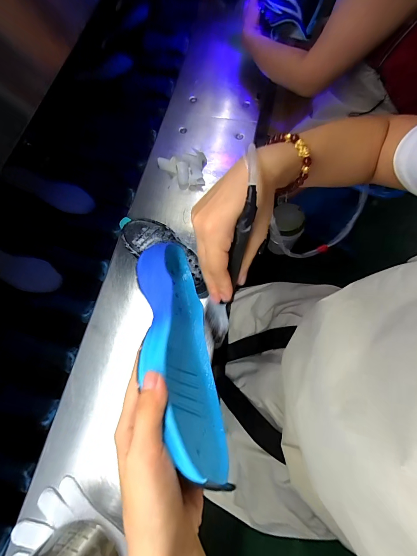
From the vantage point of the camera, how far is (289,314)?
446 millimetres

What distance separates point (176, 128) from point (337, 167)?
509 mm

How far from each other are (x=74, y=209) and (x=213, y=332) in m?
0.505

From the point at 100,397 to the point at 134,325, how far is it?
12.9 centimetres

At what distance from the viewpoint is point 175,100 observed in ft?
2.375

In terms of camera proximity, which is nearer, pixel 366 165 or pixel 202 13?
pixel 366 165

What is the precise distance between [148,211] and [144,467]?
503 mm

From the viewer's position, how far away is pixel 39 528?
0.451m

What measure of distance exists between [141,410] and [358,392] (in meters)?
0.161

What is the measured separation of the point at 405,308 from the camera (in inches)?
9.36

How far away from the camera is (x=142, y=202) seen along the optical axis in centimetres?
60.3

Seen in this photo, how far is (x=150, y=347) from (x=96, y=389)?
0.323 meters

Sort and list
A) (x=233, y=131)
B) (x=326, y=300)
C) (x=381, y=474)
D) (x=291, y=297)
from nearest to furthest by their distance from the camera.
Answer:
1. (x=381, y=474)
2. (x=326, y=300)
3. (x=291, y=297)
4. (x=233, y=131)

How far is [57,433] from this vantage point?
18.83 inches

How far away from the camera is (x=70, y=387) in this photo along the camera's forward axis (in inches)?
19.60

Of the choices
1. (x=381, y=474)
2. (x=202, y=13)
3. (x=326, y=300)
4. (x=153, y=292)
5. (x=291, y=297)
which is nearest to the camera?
(x=381, y=474)

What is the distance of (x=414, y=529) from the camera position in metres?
0.171

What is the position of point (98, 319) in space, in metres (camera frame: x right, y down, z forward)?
(-0.210, 0.075, 0.535)

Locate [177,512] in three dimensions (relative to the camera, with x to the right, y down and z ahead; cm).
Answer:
(-2.0, 13.9, 18.8)

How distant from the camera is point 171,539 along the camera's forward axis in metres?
0.181

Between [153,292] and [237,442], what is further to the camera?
[237,442]

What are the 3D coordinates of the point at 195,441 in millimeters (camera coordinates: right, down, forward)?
(-12, 122, 231)

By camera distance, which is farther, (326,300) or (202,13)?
(202,13)
